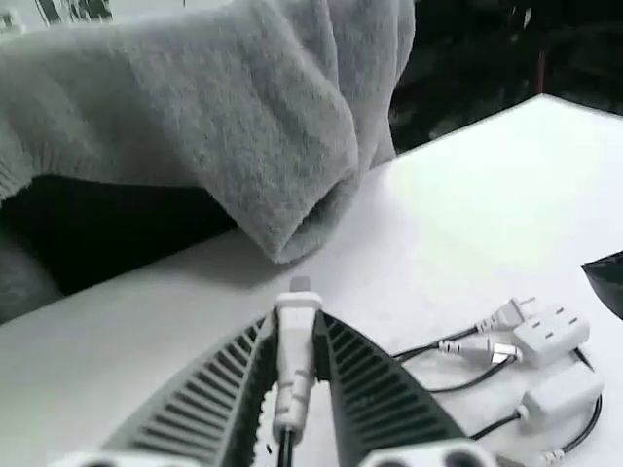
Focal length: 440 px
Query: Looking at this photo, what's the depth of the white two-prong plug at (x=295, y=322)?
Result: The depth is 12.7 centimetres.
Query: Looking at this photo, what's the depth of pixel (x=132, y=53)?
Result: The depth is 29.2 centimetres.
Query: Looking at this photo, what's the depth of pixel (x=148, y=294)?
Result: The depth is 36.6 centimetres.
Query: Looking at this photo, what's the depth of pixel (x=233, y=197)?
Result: The depth is 34.8 centimetres.
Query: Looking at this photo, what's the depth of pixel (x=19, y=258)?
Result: The depth is 40.3 centimetres.
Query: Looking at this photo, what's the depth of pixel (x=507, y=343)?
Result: The depth is 30.3 centimetres.
